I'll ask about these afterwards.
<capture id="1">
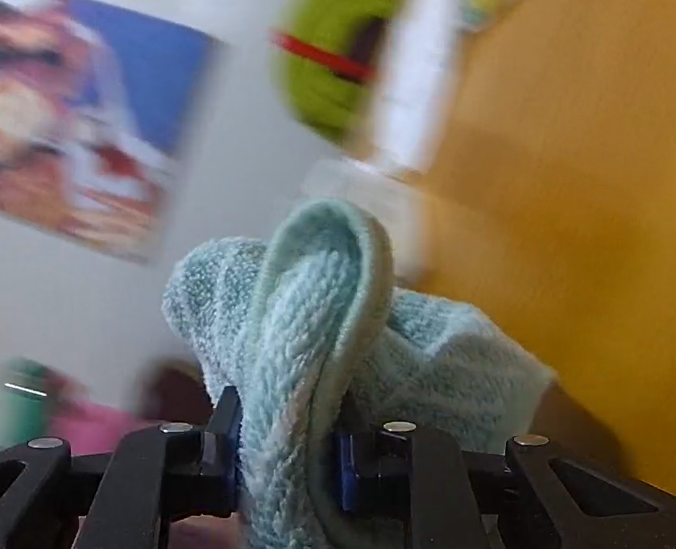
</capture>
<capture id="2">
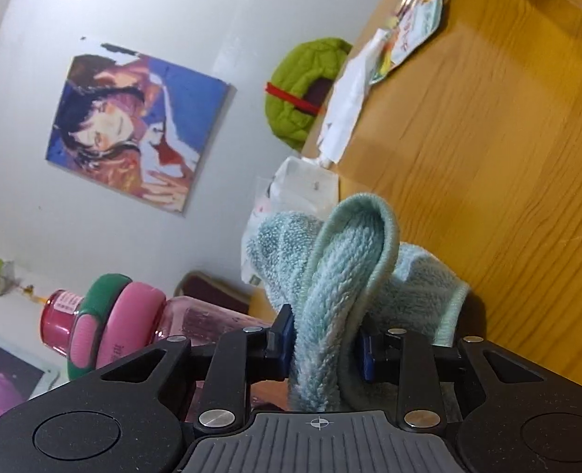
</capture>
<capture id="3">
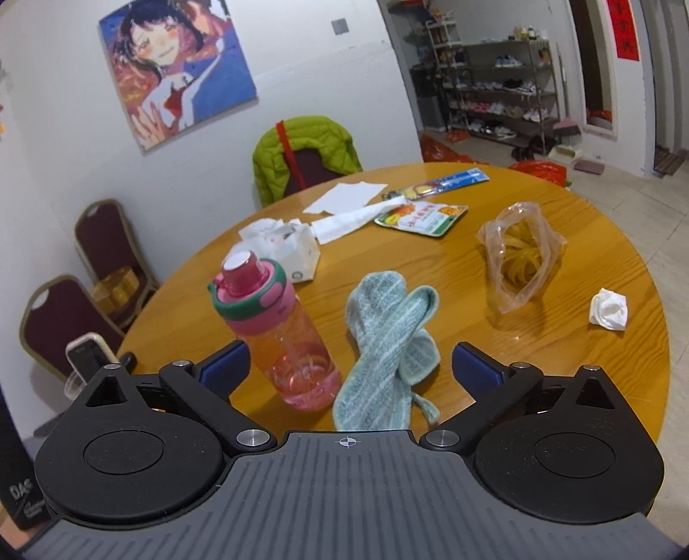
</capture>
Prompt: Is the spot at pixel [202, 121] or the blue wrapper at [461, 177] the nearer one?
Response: The blue wrapper at [461, 177].

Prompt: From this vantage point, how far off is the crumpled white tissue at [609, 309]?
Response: Approximately 0.9 feet.

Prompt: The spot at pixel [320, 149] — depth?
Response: Approximately 4.9 feet.

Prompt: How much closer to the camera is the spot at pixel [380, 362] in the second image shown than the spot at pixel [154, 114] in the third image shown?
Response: 3.8 feet.

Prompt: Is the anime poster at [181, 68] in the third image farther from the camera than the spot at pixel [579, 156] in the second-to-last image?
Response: Yes.

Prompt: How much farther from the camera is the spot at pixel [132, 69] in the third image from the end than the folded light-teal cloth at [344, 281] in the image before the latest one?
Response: 4.6 feet.

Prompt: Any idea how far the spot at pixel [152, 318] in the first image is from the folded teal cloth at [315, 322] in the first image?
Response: Approximately 5.7 feet.

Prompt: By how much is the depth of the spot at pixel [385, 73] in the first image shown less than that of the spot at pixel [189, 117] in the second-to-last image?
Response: 2.7 feet.

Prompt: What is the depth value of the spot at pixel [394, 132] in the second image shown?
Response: Approximately 1.0 feet.

